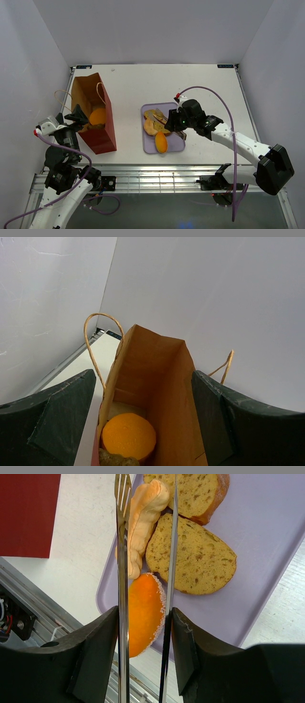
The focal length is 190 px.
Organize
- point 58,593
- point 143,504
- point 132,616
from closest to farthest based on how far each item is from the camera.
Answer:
point 143,504 < point 132,616 < point 58,593

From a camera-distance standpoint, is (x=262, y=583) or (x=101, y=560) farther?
(x=101, y=560)

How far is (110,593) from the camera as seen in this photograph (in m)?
0.309

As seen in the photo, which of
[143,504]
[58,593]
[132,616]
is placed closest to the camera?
[143,504]

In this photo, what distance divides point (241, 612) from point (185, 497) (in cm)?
15.6

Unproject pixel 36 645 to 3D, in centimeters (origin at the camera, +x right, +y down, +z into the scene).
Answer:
(-25.7, 12.0, 40.8)

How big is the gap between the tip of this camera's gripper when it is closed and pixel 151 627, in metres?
0.088

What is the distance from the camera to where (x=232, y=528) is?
0.225 metres

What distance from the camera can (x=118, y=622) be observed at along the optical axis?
14.1cm

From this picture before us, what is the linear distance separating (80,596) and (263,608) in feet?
0.952

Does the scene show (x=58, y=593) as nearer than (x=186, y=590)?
No

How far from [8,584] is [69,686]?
485 millimetres

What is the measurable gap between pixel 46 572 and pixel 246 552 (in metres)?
0.359

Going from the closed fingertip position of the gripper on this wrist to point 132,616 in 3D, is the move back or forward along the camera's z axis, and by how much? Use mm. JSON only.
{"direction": "forward", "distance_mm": 84}

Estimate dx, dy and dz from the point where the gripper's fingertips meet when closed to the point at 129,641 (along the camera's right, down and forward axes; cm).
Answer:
(-2.3, 4.8, 9.1)

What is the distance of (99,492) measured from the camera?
0.989ft

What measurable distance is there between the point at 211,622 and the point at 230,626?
24mm

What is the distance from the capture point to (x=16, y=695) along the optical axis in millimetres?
43

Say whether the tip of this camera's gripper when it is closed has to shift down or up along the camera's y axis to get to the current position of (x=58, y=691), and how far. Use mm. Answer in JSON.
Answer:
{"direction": "down", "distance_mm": 16}

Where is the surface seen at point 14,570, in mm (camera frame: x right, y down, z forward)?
(-316, -48, 422)

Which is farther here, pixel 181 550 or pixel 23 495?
pixel 23 495

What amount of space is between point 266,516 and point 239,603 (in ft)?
0.345

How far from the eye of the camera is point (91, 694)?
84 millimetres

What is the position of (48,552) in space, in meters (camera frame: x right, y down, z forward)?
(-0.203, -0.074, 0.359)

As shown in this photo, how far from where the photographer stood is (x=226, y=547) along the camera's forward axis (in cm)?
20.8

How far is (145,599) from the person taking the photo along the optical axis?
0.226 meters

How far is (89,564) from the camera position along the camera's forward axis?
0.324m
